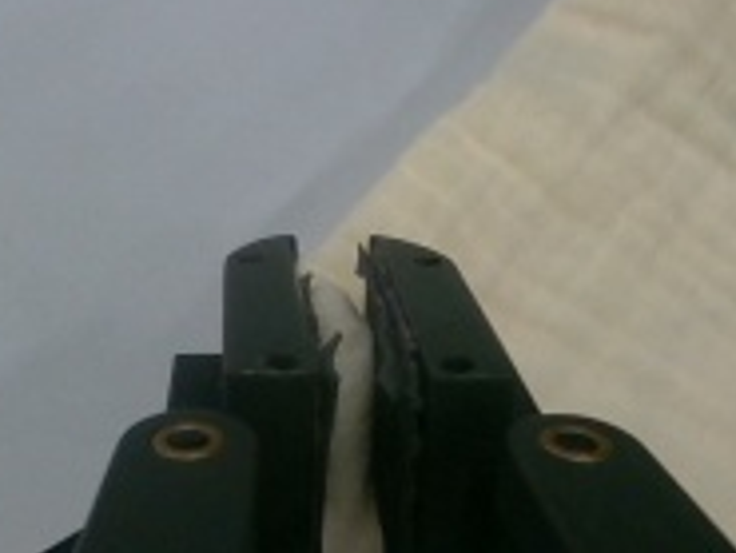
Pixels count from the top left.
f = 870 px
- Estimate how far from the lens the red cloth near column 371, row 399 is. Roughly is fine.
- red cloth not visible
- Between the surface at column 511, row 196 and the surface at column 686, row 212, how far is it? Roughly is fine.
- 3 cm
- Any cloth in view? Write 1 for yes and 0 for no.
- 1
